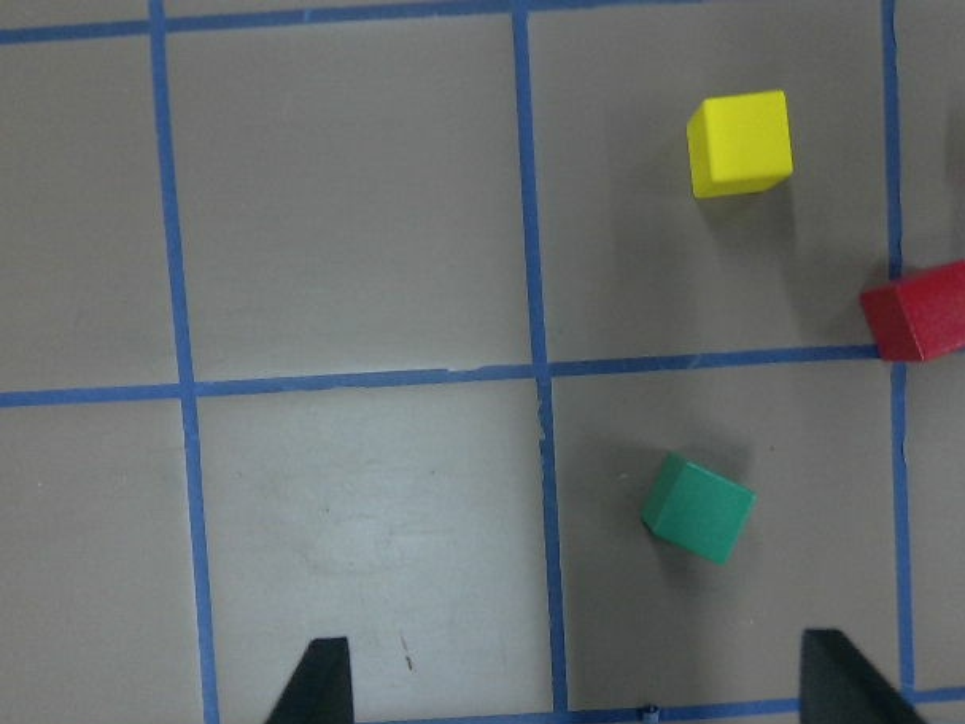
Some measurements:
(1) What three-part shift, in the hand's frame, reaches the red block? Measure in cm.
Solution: 24.1 cm right, then 6.9 cm up, then 29.3 cm forward
